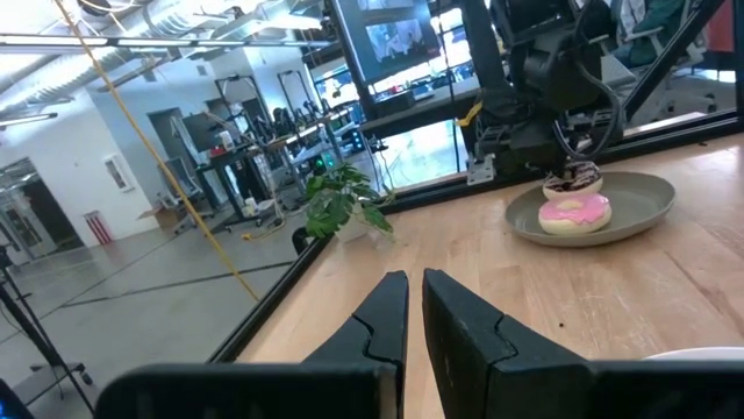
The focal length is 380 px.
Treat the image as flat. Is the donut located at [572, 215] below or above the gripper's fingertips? above
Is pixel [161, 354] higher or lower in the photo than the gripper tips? lower
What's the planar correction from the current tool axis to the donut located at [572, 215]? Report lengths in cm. 21.7 right, 9.5 down
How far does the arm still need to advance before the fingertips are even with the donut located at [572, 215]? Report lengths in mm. 310
